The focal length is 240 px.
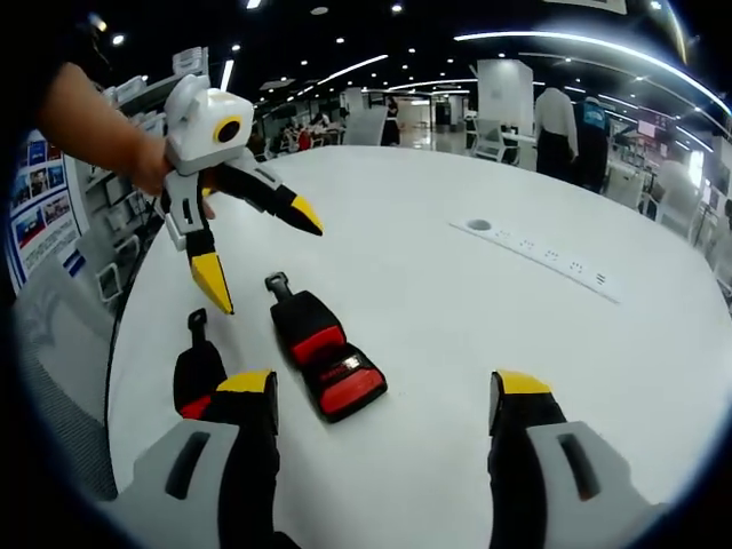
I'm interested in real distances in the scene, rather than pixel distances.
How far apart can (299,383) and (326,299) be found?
105mm

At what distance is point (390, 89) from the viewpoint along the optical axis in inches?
206.14

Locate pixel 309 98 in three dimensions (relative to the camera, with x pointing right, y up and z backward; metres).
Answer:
(-1.794, 4.859, -5.417)

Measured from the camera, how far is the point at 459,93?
4501mm

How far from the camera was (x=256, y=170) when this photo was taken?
207 millimetres

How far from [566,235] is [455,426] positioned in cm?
38.9

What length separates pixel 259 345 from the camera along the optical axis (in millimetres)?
212

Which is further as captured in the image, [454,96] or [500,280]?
[454,96]

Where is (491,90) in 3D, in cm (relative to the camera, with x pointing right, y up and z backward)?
(238.9, 362.6, -343.0)

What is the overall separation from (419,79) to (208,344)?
7062 mm

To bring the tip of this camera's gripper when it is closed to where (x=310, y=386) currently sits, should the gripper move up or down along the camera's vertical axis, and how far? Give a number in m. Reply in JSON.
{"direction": "down", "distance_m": 0.021}

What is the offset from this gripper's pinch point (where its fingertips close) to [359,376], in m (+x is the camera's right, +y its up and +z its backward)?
(-0.013, -0.010, -0.026)

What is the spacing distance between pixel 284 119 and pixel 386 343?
22.638ft

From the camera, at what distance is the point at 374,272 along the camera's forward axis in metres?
0.292

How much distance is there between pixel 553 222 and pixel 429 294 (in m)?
0.337

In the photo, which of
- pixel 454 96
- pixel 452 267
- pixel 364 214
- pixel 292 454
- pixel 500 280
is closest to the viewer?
pixel 292 454

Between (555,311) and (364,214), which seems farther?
(364,214)

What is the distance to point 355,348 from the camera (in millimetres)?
175

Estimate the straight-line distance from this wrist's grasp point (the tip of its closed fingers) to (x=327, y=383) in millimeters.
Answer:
44

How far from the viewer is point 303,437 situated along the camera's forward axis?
0.138 meters

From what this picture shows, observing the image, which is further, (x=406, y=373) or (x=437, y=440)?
(x=406, y=373)

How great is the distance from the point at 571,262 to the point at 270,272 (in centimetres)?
43.5

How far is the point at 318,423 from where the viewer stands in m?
0.148

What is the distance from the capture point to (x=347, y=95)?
5.213m

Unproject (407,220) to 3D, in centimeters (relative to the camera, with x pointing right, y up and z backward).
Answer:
(6.1, 8.8, -41.1)

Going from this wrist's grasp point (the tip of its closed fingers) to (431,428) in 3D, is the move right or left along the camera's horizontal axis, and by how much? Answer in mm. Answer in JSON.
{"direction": "right", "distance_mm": 37}

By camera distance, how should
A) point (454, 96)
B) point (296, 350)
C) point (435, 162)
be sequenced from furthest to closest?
point (454, 96) > point (435, 162) > point (296, 350)
